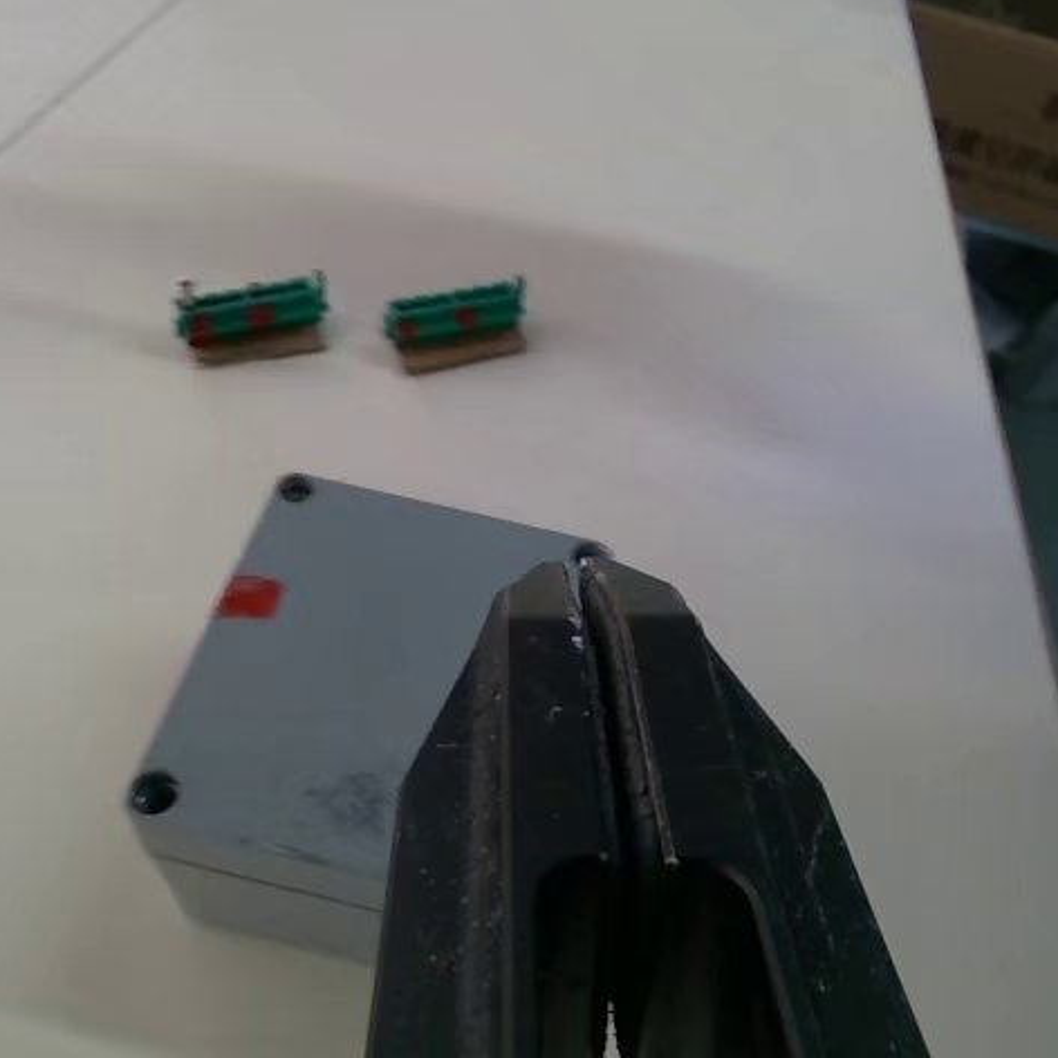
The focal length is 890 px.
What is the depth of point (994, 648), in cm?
24.2
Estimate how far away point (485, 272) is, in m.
0.319
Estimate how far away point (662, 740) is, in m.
0.064
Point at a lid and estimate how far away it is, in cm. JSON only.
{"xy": [362, 698], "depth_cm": 15.2}
